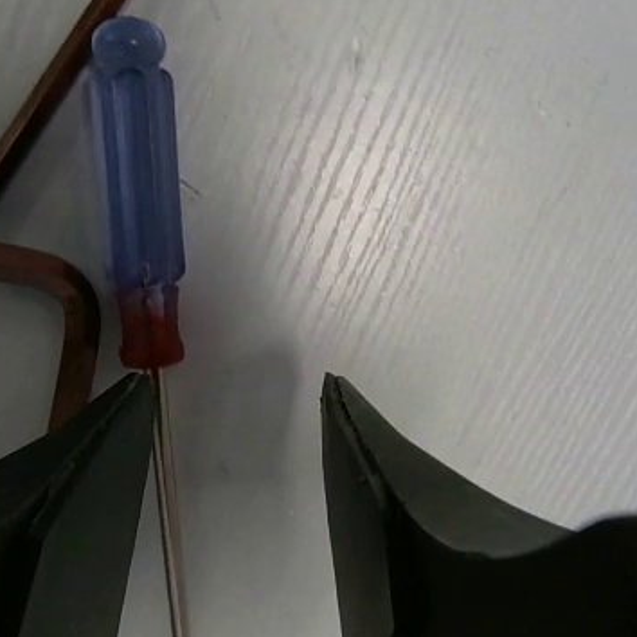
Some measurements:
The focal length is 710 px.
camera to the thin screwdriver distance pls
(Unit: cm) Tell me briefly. Close to 14.6 cm.
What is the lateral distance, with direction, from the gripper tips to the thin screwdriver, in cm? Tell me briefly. 2.2 cm to the left, roughly.
